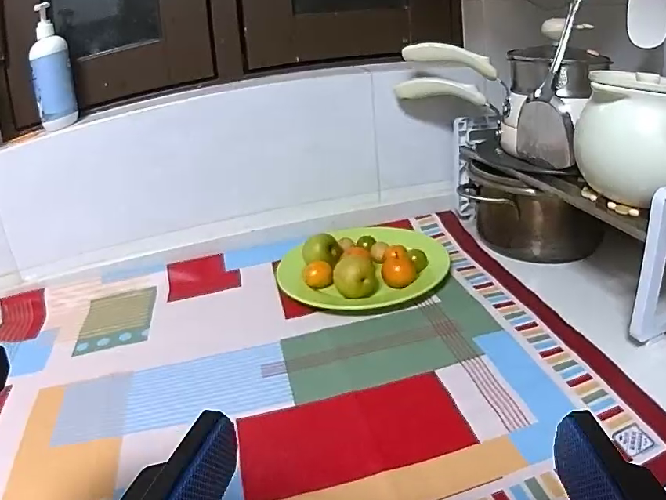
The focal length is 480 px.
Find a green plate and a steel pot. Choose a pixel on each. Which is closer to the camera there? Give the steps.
Green plate: at (325, 298), depth ≈ 55.1 cm
Steel pot: at (526, 224), depth ≈ 61.1 cm
Depths: 55.1 < 61.1
Answer: green plate
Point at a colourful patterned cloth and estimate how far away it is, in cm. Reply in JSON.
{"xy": [395, 475], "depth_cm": 34.2}
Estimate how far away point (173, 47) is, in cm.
59.3
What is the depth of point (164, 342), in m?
0.510
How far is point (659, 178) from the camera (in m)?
0.401
